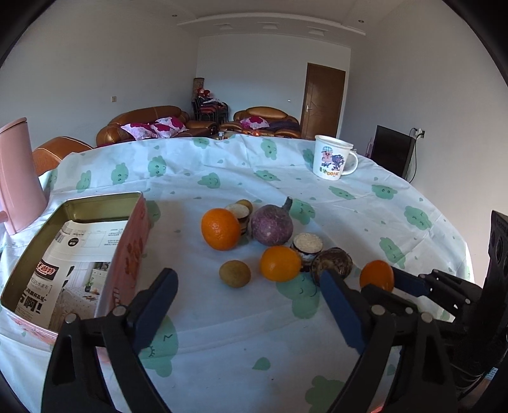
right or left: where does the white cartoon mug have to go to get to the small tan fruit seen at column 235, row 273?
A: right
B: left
B: left
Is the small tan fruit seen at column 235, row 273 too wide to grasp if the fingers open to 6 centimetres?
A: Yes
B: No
B: No
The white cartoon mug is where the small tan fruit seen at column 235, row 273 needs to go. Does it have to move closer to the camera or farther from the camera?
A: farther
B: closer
A: farther
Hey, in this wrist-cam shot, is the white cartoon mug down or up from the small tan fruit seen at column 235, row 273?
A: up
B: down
A: up
